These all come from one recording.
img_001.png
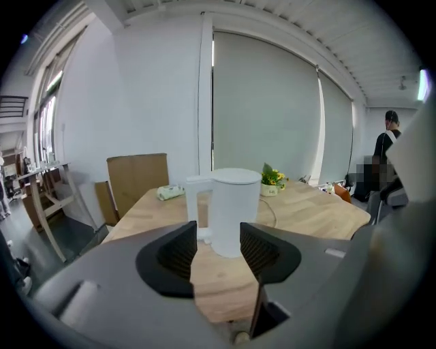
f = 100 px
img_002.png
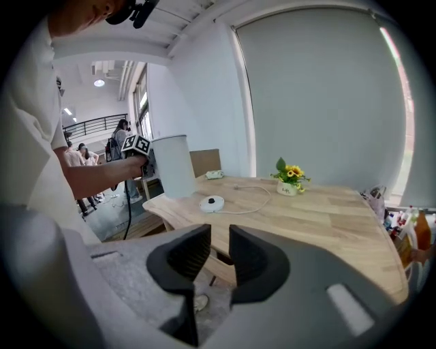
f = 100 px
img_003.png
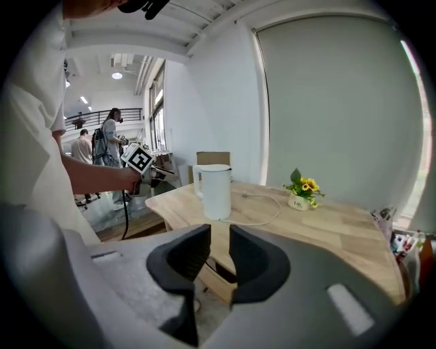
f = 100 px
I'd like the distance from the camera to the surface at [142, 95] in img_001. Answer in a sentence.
The surface at [142, 95] in img_001 has a depth from the camera of 613 millimetres.
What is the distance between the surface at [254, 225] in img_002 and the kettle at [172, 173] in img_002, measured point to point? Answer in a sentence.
The distance from the surface at [254, 225] in img_002 to the kettle at [172, 173] in img_002 is 372 millimetres.
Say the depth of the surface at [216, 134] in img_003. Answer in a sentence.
The surface at [216, 134] in img_003 has a depth from the camera of 1207 millimetres.
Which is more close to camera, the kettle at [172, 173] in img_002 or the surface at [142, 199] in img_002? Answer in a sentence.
Of the kettle at [172, 173] in img_002 and the surface at [142, 199] in img_002, the lower depth value goes to the kettle at [172, 173] in img_002.
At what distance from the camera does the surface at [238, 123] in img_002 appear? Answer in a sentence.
The z-distance from the camera to the surface at [238, 123] in img_002 is 892 millimetres.
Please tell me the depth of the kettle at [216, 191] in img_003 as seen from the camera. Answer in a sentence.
The kettle at [216, 191] in img_003 appears at a camera distance of 431 millimetres.
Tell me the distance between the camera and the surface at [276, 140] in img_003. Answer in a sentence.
The surface at [276, 140] in img_003 has a depth from the camera of 882 millimetres.
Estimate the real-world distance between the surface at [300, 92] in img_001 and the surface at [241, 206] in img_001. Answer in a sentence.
As the crow flies, the surface at [300, 92] in img_001 to the surface at [241, 206] in img_001 is 1707 millimetres.
